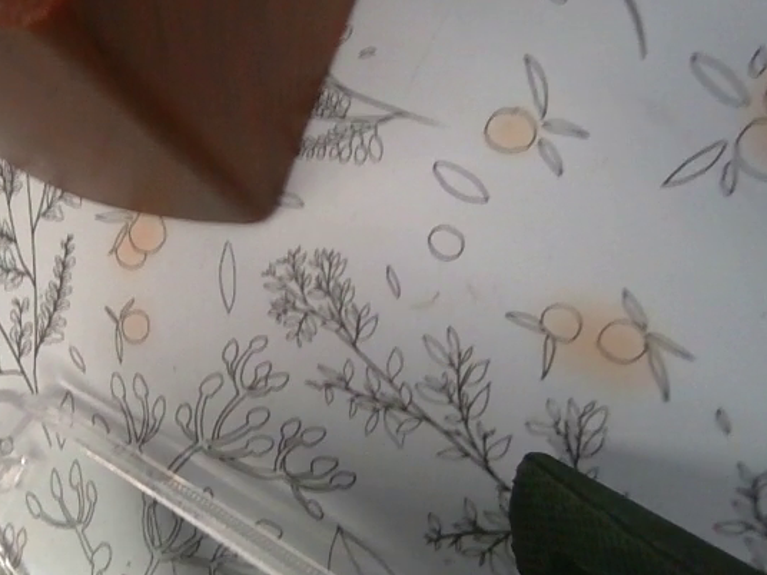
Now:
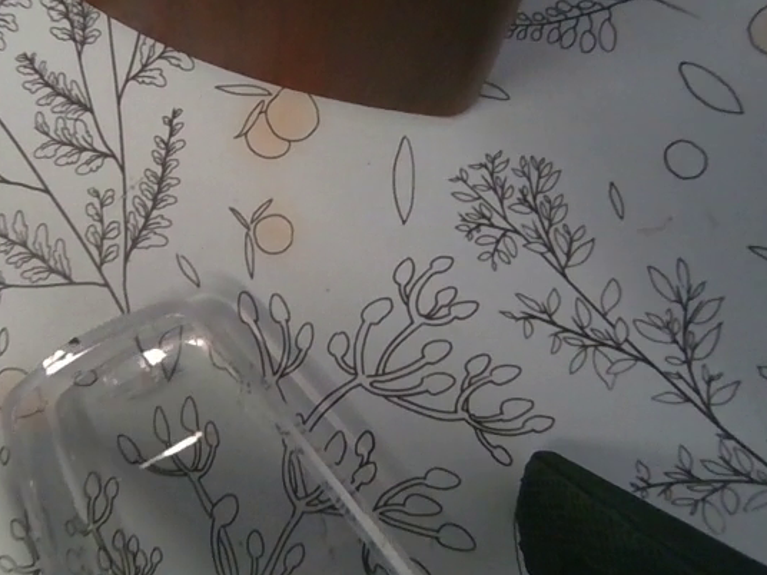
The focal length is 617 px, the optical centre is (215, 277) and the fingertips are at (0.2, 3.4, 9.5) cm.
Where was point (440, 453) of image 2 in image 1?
[265, 506]
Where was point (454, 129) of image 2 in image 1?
[263, 232]
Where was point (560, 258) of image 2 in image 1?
[351, 333]
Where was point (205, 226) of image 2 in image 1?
[88, 323]
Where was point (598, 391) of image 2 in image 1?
[390, 449]
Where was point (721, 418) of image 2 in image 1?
[498, 471]
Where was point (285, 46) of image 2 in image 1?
[138, 183]
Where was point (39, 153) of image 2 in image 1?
out of view
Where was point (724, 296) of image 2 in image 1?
[490, 359]
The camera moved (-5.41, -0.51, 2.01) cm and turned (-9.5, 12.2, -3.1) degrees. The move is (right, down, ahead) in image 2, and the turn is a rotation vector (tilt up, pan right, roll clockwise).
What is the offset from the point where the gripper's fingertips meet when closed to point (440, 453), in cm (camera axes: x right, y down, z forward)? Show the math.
Match in image 1: (265, 506)
Lens distortion: small
With the camera's turn undone = (265, 506) rotated by (9.5, -12.2, 3.1) degrees = (124, 395)
Disparity in x = 124 - 440 = -316 px
Pixels from centre = 124 - 215 = -91 px
Depth = (focal length × move right - pixels from centre × move ahead) / disparity = (617 × (-5.41) - (-91) × 2.01) / (-316) = (-3337.97 - (-182.91)) / (-316) = -3155.06 / (-316) = 10.0 cm
Right of the camera = (x - centre x) × depth / focal length = (440 - 215) × 10.0 / 617 = 3.6 cm
Down from the camera = (y - centre y) × depth / focal length = (453 - 277) × 10.0 / 617 = 2.9 cm
Offset = (right, down, depth) - fingertips = (3.6, 2.9, 10.0) - (0.2, 3.4, 9.5) = (3.4, -0.5, 0.5) cm
Would closing now pinch that exact spot? maybe
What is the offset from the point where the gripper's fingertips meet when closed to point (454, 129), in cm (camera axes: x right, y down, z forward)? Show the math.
Match in image 1: (263, 232)
Lens distortion: small
With the camera's turn undone = (263, 232) rotated by (9.5, -12.2, 3.1) degrees = (136, 125)
Disparity in x = 136 - 454 = -318 px
Pixels from centre = 136 - 215 = -79 px
Depth = (focal length × move right - pixels from centre × move ahead) / disparity = (617 × (-5.41) - (-79) × 2.01) / (-318) = (-3337.97 - (-158.79)) / (-318) = -3179.18 / (-318) = 10.0 cm
Right of the camera = (x - centre x) × depth / focal length = (454 - 215) × 10.0 / 617 = 3.9 cm
Down from the camera = (y - centre y) × depth / focal length = (129 - 277) × 10.0 / 617 = -2.4 cm
Offset = (right, down, depth) - fingertips = (3.9, -2.4, 10.0) - (0.2, 3.4, 9.5) = (3.7, -5.8, 0.5) cm
Would closing now pinch that exact spot? no
